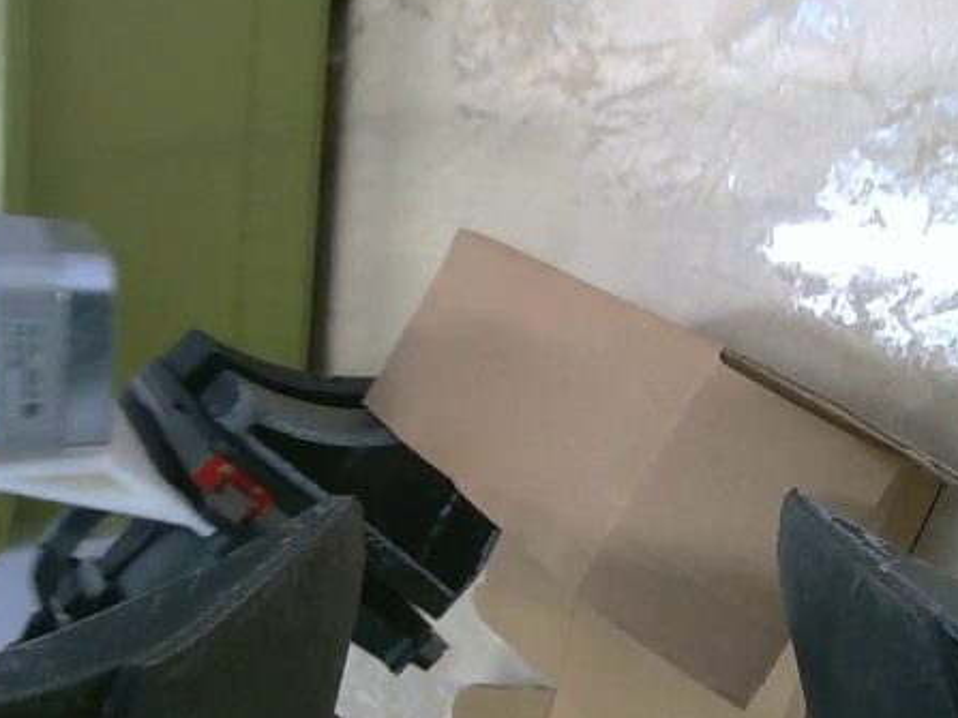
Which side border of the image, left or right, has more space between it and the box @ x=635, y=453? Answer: left
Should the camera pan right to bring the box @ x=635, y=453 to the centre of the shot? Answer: yes
